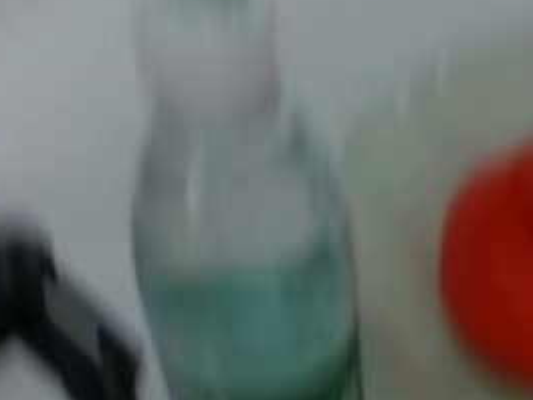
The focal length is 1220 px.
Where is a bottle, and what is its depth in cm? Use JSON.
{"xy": [243, 259], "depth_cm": 31.5}
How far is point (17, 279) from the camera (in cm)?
33.3
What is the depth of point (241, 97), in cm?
29.2
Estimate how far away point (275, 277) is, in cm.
32.2
